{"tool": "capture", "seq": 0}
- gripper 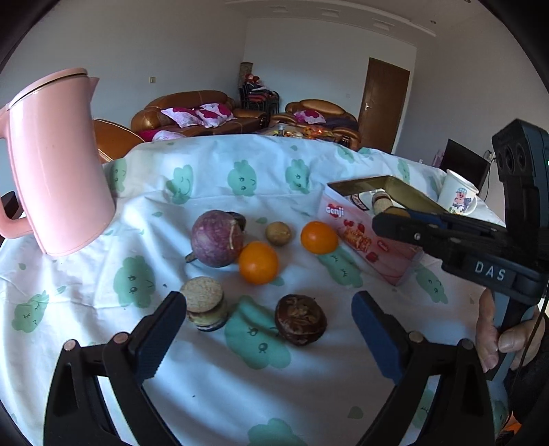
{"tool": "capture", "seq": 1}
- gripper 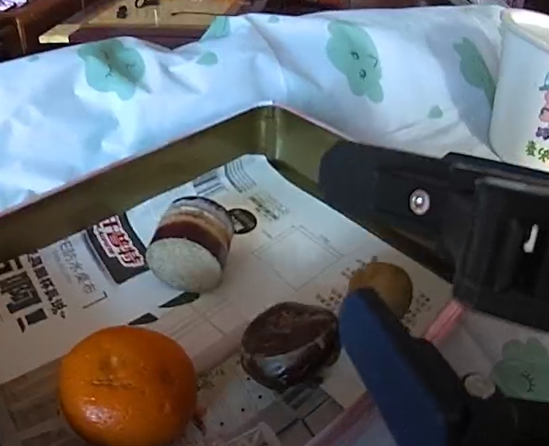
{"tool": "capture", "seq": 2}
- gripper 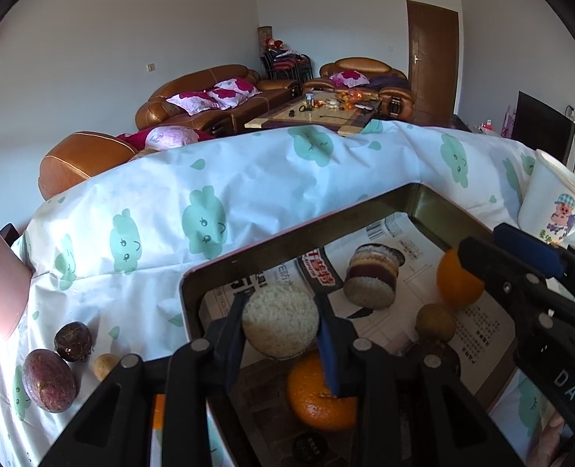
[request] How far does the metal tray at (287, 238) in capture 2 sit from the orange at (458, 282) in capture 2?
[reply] 0.114 m.
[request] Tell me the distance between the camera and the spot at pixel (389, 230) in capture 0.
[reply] 0.136 m.
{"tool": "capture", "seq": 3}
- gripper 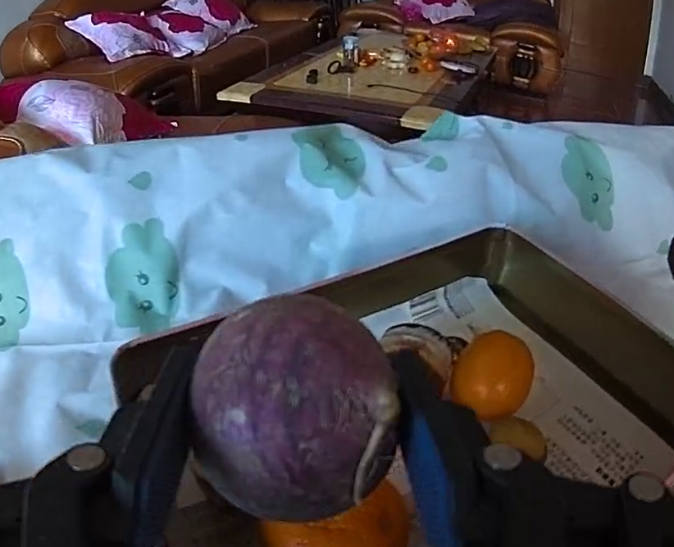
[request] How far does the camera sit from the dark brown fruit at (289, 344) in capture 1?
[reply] 0.150 m.
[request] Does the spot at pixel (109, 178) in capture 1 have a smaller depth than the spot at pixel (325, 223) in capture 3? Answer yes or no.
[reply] Yes.
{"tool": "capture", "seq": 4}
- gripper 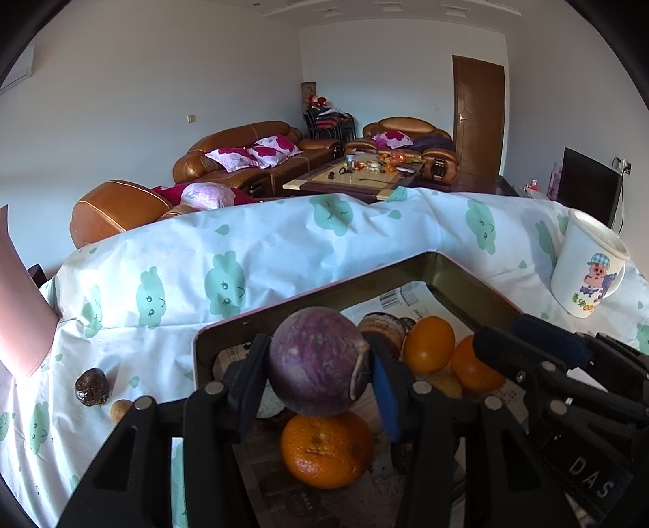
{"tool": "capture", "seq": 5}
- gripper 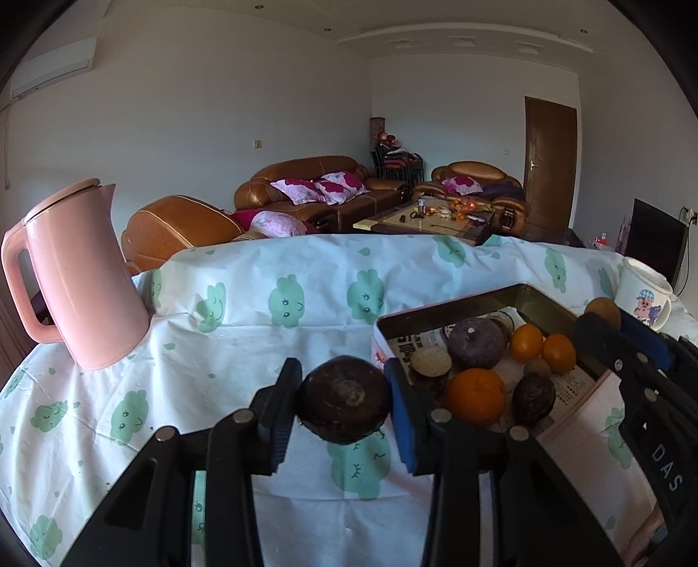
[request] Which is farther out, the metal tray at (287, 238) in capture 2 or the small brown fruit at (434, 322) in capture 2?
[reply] The metal tray.
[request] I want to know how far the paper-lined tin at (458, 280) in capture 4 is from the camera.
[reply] 0.179 m.
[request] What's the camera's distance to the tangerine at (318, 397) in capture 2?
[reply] 0.083 m.
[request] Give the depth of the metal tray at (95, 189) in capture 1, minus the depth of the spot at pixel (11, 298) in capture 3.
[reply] -0.045 m.
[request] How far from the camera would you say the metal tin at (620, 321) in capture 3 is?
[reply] 0.196 m.
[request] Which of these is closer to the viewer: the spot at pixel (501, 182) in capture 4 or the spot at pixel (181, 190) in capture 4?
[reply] The spot at pixel (181, 190) in capture 4.
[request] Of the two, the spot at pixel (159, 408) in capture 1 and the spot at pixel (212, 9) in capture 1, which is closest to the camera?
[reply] The spot at pixel (159, 408) in capture 1.
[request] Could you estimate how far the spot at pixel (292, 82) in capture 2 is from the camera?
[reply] 2.978 m.
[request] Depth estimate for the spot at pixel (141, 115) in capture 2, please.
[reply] 1.861 m.
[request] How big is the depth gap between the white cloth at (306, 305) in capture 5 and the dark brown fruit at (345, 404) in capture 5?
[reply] 0.210 m.
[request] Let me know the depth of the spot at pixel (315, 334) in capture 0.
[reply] 0.136 m.
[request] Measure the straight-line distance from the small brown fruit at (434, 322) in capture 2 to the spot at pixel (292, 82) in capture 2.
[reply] 3.658 m.
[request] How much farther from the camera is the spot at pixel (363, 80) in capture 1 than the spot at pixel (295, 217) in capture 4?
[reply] 0.080 m.
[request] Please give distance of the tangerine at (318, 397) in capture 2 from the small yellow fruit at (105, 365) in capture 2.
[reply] 0.136 m.
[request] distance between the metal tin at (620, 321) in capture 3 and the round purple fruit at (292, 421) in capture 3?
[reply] 0.172 m.
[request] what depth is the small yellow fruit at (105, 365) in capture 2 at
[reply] 0.103 m.
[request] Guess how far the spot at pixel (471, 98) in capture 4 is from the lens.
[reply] 2.600 m.
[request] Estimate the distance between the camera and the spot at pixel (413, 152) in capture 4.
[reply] 2.720 m.
